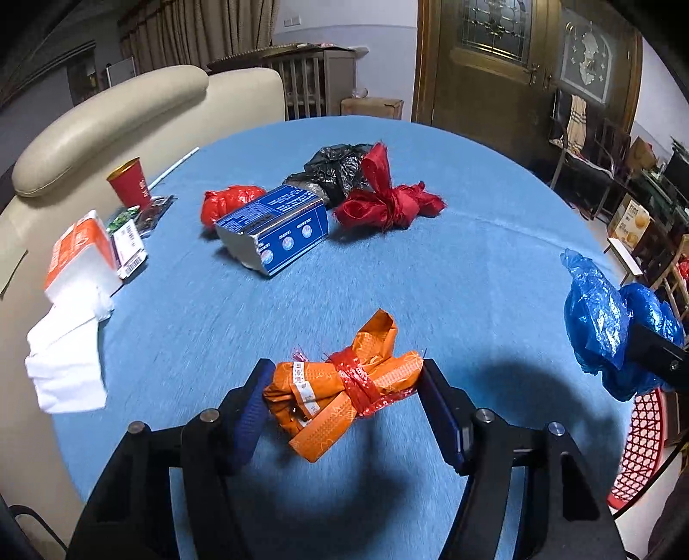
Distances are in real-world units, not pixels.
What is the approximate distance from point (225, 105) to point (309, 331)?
710 mm

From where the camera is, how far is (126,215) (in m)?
0.31

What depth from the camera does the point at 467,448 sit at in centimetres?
6.3

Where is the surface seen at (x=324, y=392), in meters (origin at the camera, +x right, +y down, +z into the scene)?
(-0.007, 0.037, 0.097)

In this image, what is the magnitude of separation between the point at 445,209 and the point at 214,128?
62.2 cm

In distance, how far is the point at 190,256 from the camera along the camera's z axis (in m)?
0.26

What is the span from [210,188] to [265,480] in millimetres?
396

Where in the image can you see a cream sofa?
(107, 116)

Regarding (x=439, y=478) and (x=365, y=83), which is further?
(x=365, y=83)

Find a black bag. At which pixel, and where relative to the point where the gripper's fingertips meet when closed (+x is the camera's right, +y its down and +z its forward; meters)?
(336,168), offset (-0.008, -0.181, 0.149)

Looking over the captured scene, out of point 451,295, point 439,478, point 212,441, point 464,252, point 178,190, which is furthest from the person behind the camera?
point 178,190

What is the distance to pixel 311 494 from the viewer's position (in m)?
0.13

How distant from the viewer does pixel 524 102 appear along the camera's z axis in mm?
1449

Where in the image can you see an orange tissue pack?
(82, 254)

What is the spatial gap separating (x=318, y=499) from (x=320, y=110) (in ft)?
7.12

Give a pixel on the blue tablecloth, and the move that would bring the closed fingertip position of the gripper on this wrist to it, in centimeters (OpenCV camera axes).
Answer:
[473, 258], offset (13.3, -7.4, 11.7)

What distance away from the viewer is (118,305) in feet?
0.72

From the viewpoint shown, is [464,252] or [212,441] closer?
[212,441]

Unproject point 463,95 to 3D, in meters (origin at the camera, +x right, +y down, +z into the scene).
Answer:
(1.060, -1.774, 1.673)

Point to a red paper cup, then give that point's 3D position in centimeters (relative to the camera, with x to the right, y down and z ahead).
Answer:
(128, 183), at (-35.1, -18.4, 29.8)

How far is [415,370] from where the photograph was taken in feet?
0.34

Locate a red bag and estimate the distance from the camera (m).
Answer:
[228, 202], 0.254 m

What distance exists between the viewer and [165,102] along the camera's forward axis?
1.173ft
